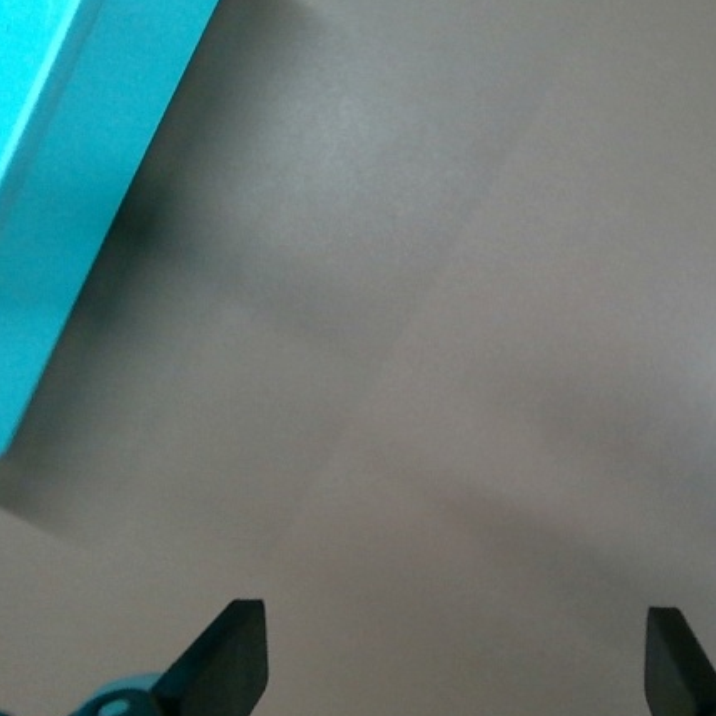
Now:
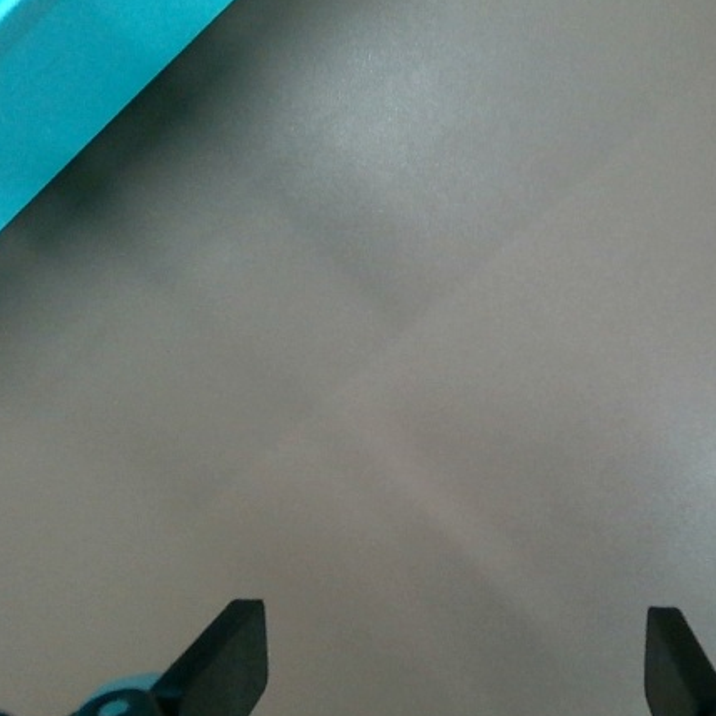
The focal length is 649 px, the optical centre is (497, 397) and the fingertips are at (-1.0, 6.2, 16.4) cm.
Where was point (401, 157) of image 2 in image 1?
[352, 182]
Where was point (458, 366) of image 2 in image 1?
[459, 346]
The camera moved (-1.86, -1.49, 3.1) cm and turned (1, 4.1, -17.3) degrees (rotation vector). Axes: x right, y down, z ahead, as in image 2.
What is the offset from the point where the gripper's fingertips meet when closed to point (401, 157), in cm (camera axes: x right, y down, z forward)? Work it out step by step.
Match in image 1: (352, 182)
Lens distortion: small
Corrected for the turn = (352, 182) rotated by (-1, -4.1, 17.3) degrees = (374, 151)
Shift in x = 374 − 401 = -27 px
Pixels from centre = 374 − 497 = -123 px
Depth = (focal length × move right − pixels from centre × move ahead) / shift = (649 × (-1.86) − (-123) × 3.1) / (-27) = (-1207.14 − (-381.3)) / (-27) = -825.84 / (-27) = 30.6 cm
Right of the camera = (x − centre x) × depth / focal length = (401 − 497) × 30.6 / 649 = -4.5 cm
Down from the camera = (y − centre y) × depth / focal length = (157 − 397) × 30.6 / 649 = -11.3 cm
Offset = (right, down, depth) − fingertips = (-4.5, -11.3, 30.6) − (-1.0, 6.2, 16.4) = (-3.5, -17.5, 14.2) cm
Would the fingertips close on that exact spot? no
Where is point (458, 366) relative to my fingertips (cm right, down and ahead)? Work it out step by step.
Match in image 1: (459, 346)
Lens distortion: small
Corrected for the turn = (459, 346) rotated by (-1, -4.1, 17.3) degrees = (428, 341)
Shift in x = 428 − 458 = -30 px
Pixels from centre = 428 − 497 = -69 px
Depth = (focal length × move right − pixels from centre × move ahead) / shift = (649 × (-1.86) − (-69) × 3.1) / (-30) = (-1207.14 − (-213.9)) / (-30) = -993.24 / (-30) = 33.1 cm
Right of the camera = (x − centre x) × depth / focal length = (458 − 497) × 33.1 / 649 = -2.0 cm
Down from the camera = (y − centre y) × depth / focal length = (366 − 397) × 33.1 / 649 = -1.6 cm
Offset = (right, down, depth) − fingertips = (-2.0, -1.6, 33.1) − (-1.0, 6.2, 16.4) = (-1.0, -7.8, 16.7) cm
Would the fingertips close on that exact spot? no
